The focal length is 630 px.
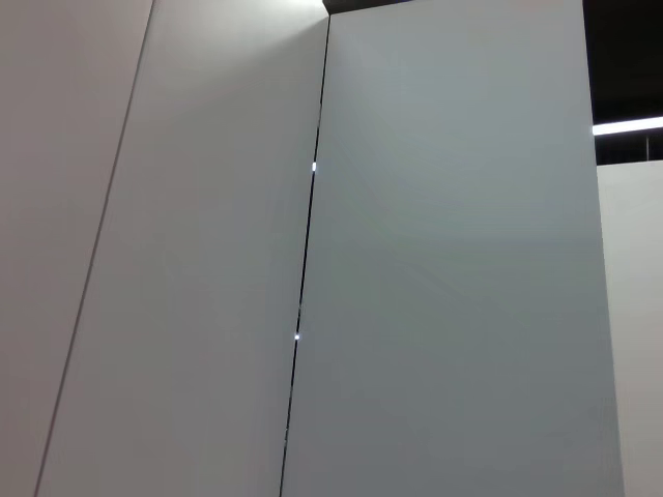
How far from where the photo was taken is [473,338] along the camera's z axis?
811mm

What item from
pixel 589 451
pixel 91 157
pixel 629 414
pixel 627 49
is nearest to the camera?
pixel 91 157

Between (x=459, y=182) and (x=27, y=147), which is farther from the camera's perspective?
(x=459, y=182)

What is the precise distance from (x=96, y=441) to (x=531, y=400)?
0.497 meters

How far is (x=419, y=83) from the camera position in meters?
1.001

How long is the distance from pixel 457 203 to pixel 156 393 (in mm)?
501

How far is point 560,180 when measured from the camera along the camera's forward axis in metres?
0.855

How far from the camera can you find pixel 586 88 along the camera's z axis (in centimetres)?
90.1

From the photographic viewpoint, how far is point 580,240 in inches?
32.09

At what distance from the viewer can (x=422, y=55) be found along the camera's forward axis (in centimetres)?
102.0

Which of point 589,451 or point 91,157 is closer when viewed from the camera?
point 91,157

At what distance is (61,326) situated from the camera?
0.483 metres

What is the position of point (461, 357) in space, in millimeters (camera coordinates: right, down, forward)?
(174, 137, 807)

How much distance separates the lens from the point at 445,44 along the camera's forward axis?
101.1cm

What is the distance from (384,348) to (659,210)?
2008 mm

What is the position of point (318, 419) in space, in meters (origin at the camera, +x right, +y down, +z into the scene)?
(-0.008, 0.225, 0.839)

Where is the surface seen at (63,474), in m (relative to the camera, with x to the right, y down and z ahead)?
(-0.195, 0.168, 0.477)

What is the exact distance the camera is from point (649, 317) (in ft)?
7.576

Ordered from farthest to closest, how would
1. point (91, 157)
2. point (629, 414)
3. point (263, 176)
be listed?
point (629, 414), point (263, 176), point (91, 157)

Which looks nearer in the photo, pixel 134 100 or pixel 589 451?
pixel 134 100

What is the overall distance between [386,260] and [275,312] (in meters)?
0.178

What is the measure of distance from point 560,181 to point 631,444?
5.949 ft

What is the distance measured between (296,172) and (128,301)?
0.441 m
